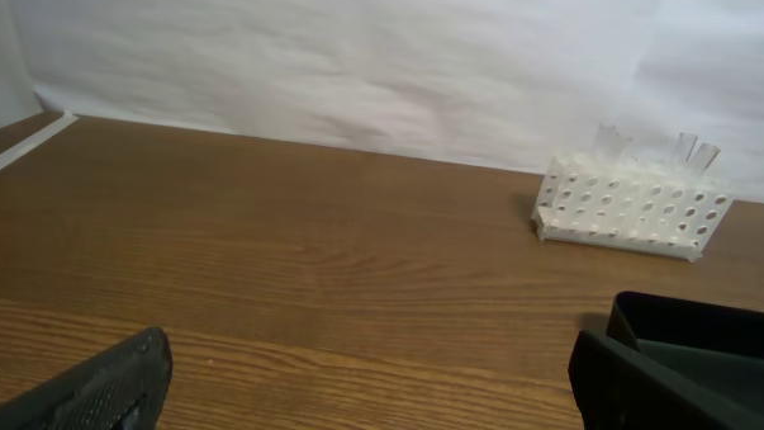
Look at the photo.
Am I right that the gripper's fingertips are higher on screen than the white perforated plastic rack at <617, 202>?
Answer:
No.
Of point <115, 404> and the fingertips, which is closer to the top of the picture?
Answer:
The fingertips.
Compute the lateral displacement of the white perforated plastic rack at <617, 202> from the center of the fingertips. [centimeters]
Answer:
26.0 cm right.
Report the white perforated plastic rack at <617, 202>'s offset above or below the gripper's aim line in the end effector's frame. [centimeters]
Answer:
12.1 cm down.
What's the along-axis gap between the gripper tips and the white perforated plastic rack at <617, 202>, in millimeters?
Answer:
332 mm.
